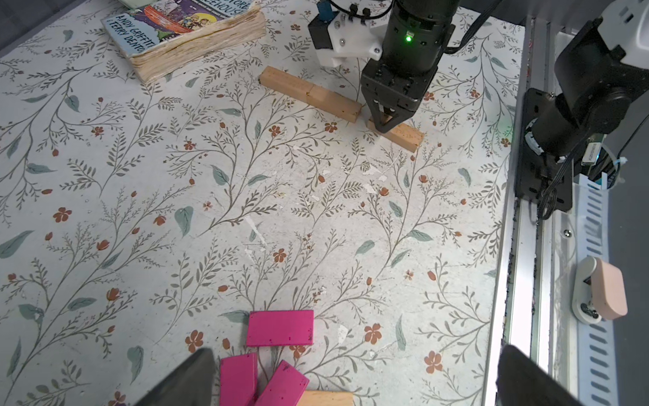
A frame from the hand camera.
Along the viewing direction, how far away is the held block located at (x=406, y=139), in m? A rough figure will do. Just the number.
0.37
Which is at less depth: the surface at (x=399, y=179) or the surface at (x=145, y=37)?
surface at (x=399, y=179)
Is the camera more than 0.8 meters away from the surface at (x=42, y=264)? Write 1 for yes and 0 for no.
0
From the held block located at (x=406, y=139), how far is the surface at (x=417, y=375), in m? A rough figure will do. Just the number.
0.25
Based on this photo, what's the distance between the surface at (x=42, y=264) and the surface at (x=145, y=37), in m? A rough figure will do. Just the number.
0.29
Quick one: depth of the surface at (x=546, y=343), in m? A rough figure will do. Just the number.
0.27
